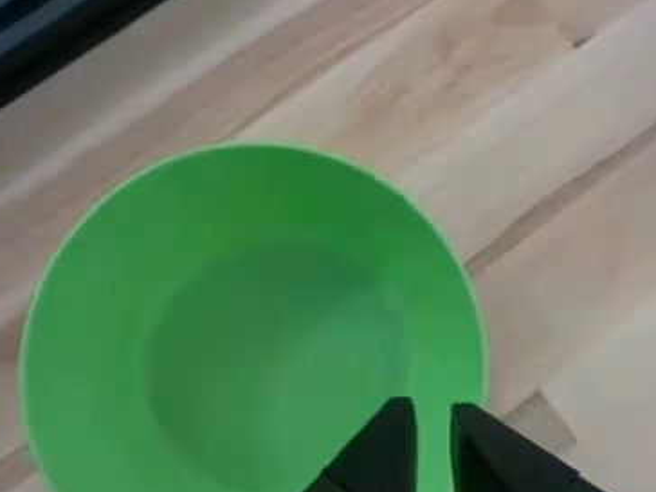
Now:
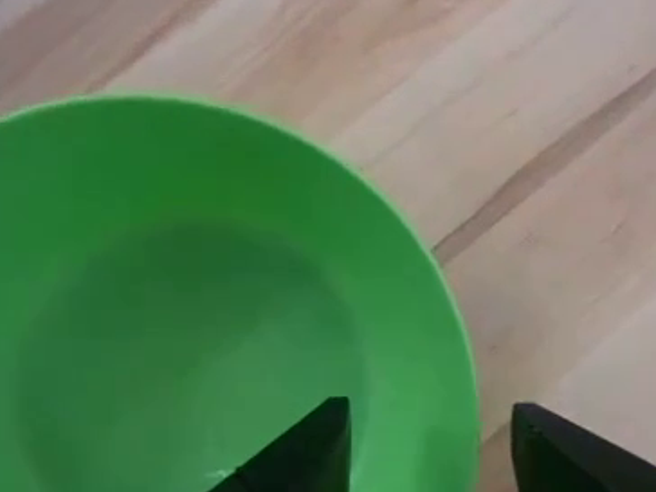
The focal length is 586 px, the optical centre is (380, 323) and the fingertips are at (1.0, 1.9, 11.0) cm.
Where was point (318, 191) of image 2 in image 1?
[380, 215]
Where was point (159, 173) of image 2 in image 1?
[268, 200]
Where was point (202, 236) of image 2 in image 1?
[291, 249]
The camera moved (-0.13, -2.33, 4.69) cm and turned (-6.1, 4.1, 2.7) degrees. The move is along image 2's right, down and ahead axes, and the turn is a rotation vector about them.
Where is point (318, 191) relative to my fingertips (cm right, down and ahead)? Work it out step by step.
In image 1: (380, 215)
Lens distortion: small
Corrected for the turn = (380, 215) rotated by (6.1, -4.1, -2.7) degrees = (331, 150)
Parallax in y = 150 - 191 = -41 px
Pixels from centre = 150 - 323 = -173 px
Depth = (focal length * move down - pixels from centre * move ahead) / parallax = (586 * (-2.33) - (-173) * 4.69) / (-41) = (-1365.38 - (-811.37)) / (-41) = -554.01 / (-41) = 13.5 cm
Right of the camera = (x - centre x) * depth / focal length = (318 - 380) * 13.5 / 586 = -1.4 cm
Down from the camera = (y - centre y) * depth / focal length = (191 - 323) * 13.5 / 586 = -3.0 cm
From the fingertips = (right, down, depth) - fingertips = (-1.4, -3.0, 13.5) - (1.0, 1.9, 11.0) = (-2.4, -4.9, 2.5) cm
Between the fingers? no
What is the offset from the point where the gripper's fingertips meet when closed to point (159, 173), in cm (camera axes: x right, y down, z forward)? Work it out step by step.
In image 1: (268, 200)
Lens distortion: small
Corrected for the turn = (268, 200) rotated by (6.1, -4.1, -2.7) degrees = (212, 137)
Parallax in x = 212 - 159 = 53 px
Pixels from centre = 212 - 380 = -168 px
Depth = (focal length * move right - pixels from centre * move ahead) / parallax = (586 * (-0.13) - (-168) * 4.69) / 53 = (-76.18 - (-787.92)) / 53 = 711.74 / 53 = 13.4 cm
Right of the camera = (x - centre x) * depth / focal length = (159 - 380) * 13.4 / 586 = -5.1 cm
Down from the camera = (y - centre y) * depth / focal length = (173 - 323) * 13.4 / 586 = -3.4 cm
From the fingertips = (right, down, depth) - fingertips = (-5.1, -3.4, 13.4) - (1.0, 1.9, 11.0) = (-6.1, -5.3, 2.4) cm
Between the fingers? no
